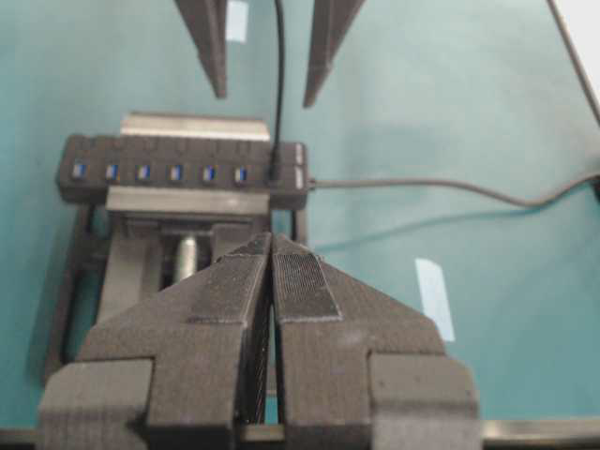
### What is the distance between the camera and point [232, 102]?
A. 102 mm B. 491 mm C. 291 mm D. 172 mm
B.

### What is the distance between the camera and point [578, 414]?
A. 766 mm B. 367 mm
B.

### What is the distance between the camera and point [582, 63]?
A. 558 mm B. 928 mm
A.

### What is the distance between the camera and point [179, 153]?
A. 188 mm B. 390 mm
B.

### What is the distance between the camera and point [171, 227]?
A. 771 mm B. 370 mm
B.

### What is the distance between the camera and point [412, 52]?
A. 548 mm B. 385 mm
A.

